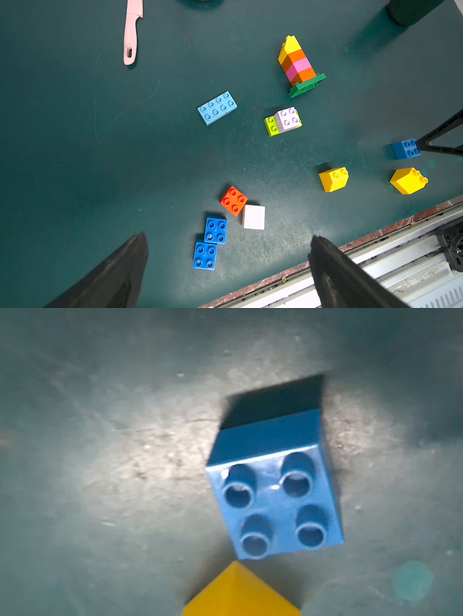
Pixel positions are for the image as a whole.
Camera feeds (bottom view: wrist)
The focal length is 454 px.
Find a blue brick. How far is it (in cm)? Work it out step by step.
Location: (274, 481)
Edges: (216, 497), (330, 476)
Apparent size = √((330 − 216)² + (497 − 476)²) = 116 px
Actual size ≈ 3.1 cm
Distance from the camera = focal length × actual size ÷ apparent size = 454 × 3.1 ÷ 116 = 12.1 cm
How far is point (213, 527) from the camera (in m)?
0.157
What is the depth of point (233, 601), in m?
0.145
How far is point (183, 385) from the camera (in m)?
0.136
